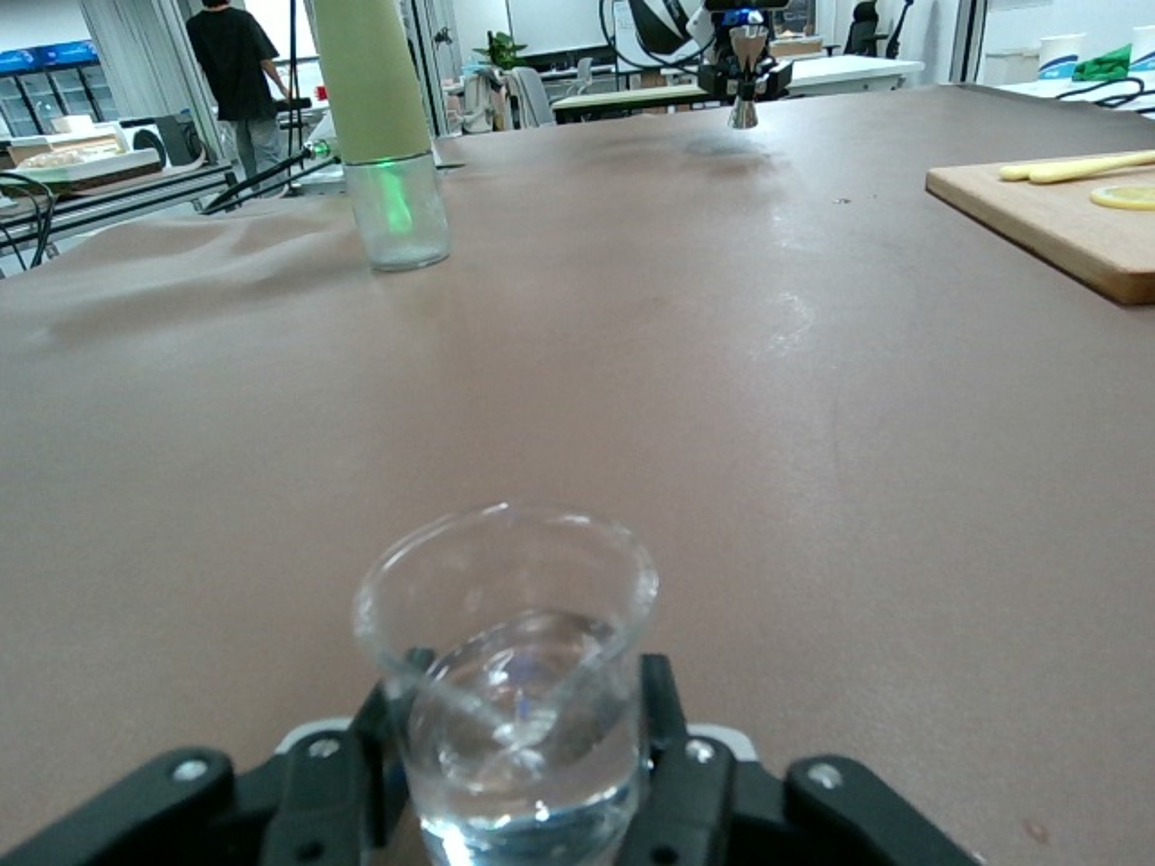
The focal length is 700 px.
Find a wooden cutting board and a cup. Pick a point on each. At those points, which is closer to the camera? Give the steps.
Wooden cutting board: at (1105, 244), depth ≈ 37.9 cm
Cup: at (527, 599), depth ≈ 18.5 cm
Depths: 18.5 < 37.9
Closer: cup
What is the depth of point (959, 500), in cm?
22.0
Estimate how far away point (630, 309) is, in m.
0.417
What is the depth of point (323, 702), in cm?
17.5
